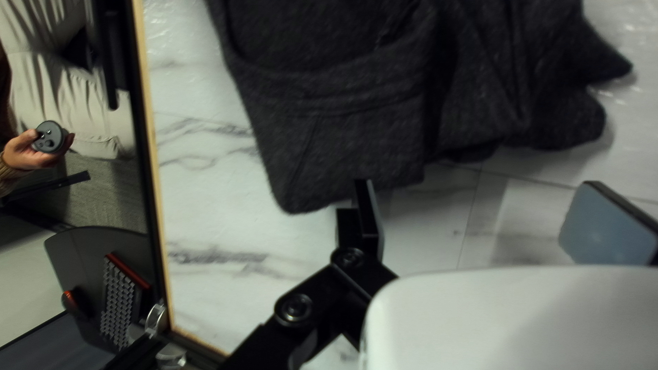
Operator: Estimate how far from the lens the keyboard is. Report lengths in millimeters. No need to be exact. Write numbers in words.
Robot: eight hundred fifty millimetres
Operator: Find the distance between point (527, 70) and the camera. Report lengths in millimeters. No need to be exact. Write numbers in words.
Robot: one hundred sixty millimetres
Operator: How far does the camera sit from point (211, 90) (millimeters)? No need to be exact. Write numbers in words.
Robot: three hundred twenty-one millimetres
